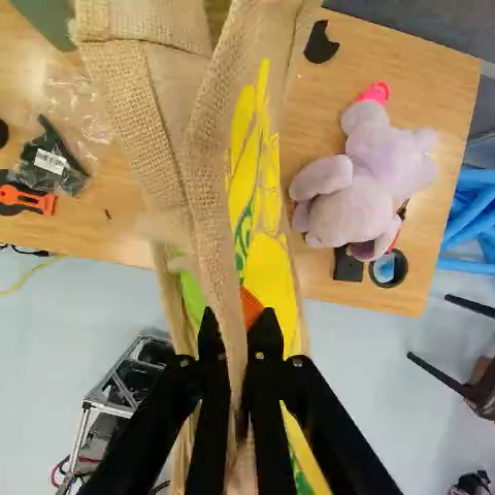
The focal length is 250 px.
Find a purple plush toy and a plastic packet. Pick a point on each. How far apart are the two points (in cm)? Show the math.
Purple plush toy: pixel (348, 195), depth ≈ 37.3 cm
Plastic packet: pixel (70, 129), depth ≈ 48.7 cm
Gap in the image plane ≈ 52.5 cm
Depth gap = 48.7 − 37.3 = 11.4 cm
Total distance = √(gap in the image plane² + depth gap²) = √(52.5² + 11.4²) = 53.7 cm
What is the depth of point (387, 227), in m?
0.381
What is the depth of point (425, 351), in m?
1.387
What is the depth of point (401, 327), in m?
1.361
